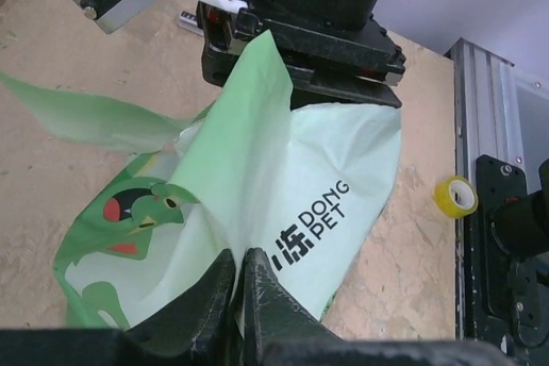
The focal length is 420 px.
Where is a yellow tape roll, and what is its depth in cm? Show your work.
Location: (456, 200)
Opposite edges: (446, 179), (465, 215)
Size in pixels = √((465 − 446)² + (215 − 179)²) = 41 px
True size ≈ 4.5 cm
Depth = focal length × true size ÷ size in pixels = 420 × 4.5 ÷ 41 = 46.1 cm
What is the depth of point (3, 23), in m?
0.386
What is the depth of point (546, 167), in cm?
40.1
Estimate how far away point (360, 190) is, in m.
0.202
